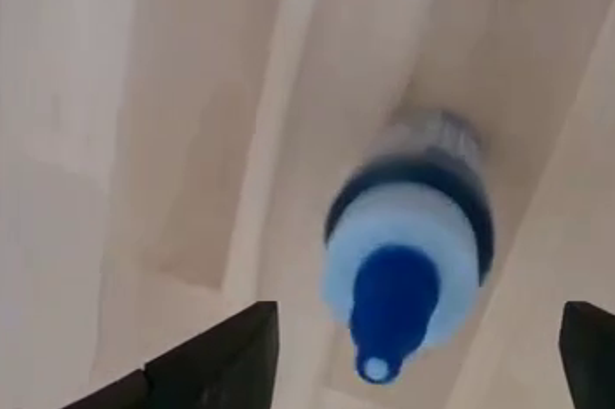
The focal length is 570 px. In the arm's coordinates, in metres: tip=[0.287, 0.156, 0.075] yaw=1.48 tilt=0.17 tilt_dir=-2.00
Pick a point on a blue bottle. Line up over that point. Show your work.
Blue bottle: at (403, 260)
Going straight down, the gripper lands at: (444, 217)
Gap right in the picture ≈ -0.004 m
Gap up in the picture ≈ 0.019 m, ignoring height (the point only appears below the landing spot because of the viewpoint)
Picture right, in the arm's axes = (cos(yaw), sin(yaw)) = (cos(1.48), sin(1.48)) = (0.091, 0.996)
Picture up, in the arm's axes = (-sin(yaw), cos(yaw)) = (-0.996, 0.091)
Move = gap right × picture right + gap up × picture up = -0.004 × (0.091, 0.996) + 0.019 × (-0.996, 0.091) = (-0.019, -0.002) m
Goal = tip + move = (0.287, 0.156) + (-0.019, -0.002) = (0.268, 0.154) m
Distance to move = √((-0.019)² + (-0.002)²) = 0.019 m
Lined up already (within 0.02 m)? 0.019 < 0.02, so yes
